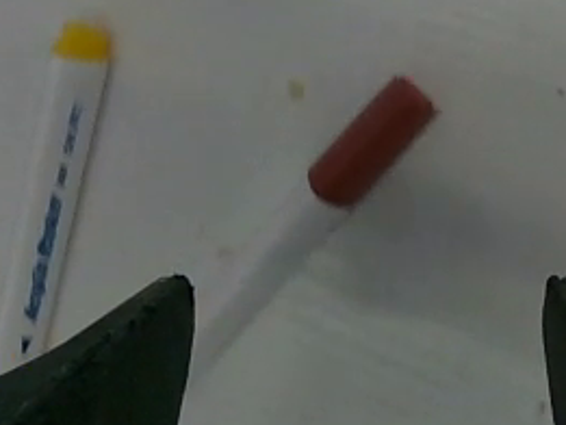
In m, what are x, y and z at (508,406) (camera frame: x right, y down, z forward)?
(0.051, 0.044, 0.190)

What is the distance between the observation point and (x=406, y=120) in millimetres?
179

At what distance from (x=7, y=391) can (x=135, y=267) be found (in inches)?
4.46

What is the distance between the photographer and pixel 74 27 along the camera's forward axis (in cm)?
20.4

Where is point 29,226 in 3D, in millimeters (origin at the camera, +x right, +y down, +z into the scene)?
(-61, 3, 221)

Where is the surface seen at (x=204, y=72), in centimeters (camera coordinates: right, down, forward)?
(-1.7, -3.2, 19.7)

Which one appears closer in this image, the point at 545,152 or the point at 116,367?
the point at 116,367

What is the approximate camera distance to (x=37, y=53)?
0.689 ft

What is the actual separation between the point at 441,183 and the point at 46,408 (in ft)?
0.360

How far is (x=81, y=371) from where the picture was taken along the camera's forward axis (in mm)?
106

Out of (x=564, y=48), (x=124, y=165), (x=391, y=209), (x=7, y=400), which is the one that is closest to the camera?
(x=7, y=400)

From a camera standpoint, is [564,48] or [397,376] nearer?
[564,48]

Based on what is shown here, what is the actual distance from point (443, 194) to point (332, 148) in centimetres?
2.6

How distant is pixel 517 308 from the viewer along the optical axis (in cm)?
18.4

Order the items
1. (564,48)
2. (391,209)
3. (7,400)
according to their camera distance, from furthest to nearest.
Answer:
(391,209)
(564,48)
(7,400)

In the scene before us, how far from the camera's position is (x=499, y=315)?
0.186 m

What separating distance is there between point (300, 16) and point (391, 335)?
0.075m

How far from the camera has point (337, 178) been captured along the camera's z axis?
0.613 feet

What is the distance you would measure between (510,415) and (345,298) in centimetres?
4.6

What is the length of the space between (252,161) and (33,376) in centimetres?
10.0

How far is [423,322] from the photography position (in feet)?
0.631

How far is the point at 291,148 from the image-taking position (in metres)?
0.194

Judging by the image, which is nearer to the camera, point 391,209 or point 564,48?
point 564,48
